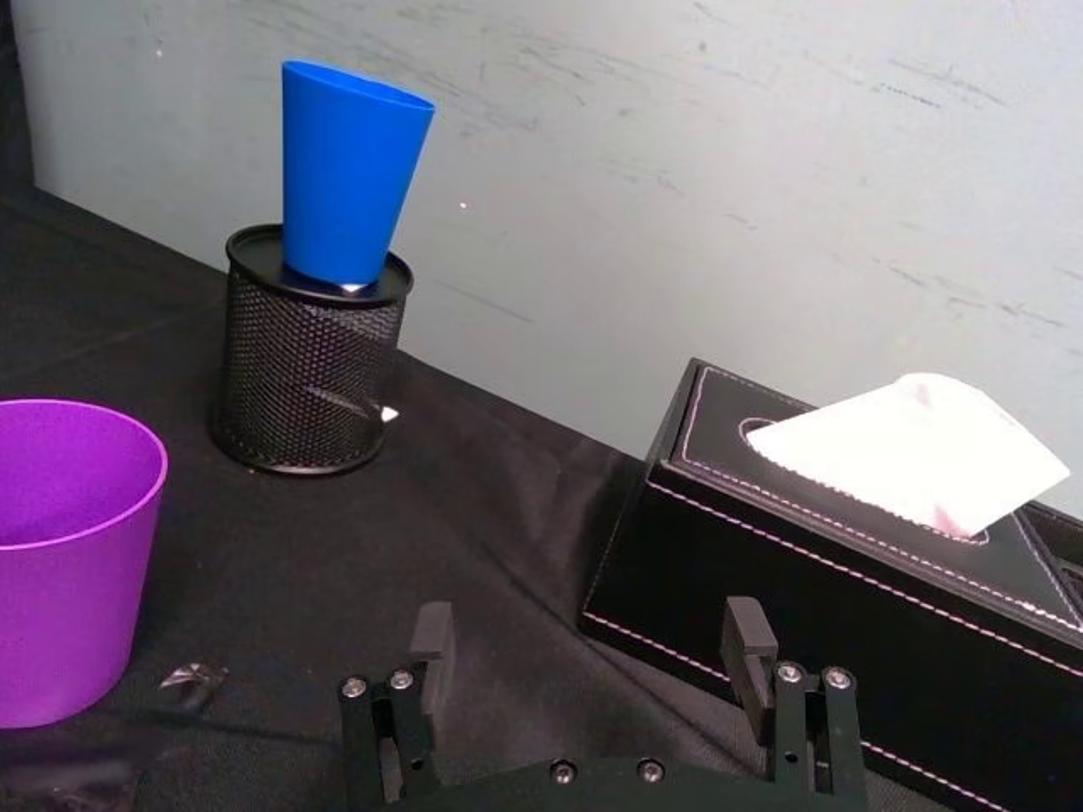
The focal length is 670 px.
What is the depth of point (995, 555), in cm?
27.3
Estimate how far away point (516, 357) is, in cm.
74.1
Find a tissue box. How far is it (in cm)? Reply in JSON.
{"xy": [956, 633], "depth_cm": 24.5}
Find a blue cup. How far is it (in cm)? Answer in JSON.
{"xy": [356, 131], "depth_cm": 25.7}
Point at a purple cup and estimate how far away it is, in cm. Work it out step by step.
Position in the image: (80, 464)
Endpoints: (83, 403), (83, 707)
Apparent size = 707 − 403 = 304 px
True size ≈ 9.1 cm
Depth = focal length × true size ÷ apparent size = 670 × 9.1 ÷ 304 = 20.1 cm
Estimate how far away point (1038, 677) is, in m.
0.243
